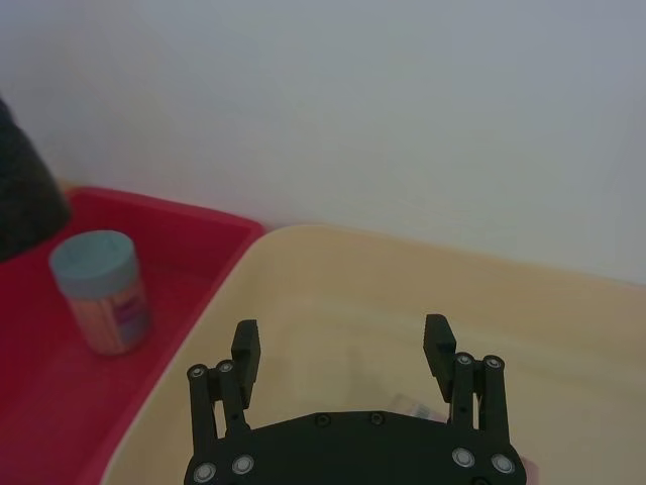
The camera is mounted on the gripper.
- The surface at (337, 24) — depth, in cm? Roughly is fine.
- The camera is 24 centimetres from the surface at (337, 24).
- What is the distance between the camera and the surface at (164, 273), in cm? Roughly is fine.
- The depth is 36 centimetres.
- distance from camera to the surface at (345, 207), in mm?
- The surface at (345, 207) sits about 319 millimetres away.
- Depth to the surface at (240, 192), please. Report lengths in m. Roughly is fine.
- The depth is 0.34 metres.
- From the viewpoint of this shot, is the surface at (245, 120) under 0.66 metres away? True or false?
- True.
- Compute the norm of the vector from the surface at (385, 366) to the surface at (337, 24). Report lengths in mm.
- Somewhere around 241 millimetres.
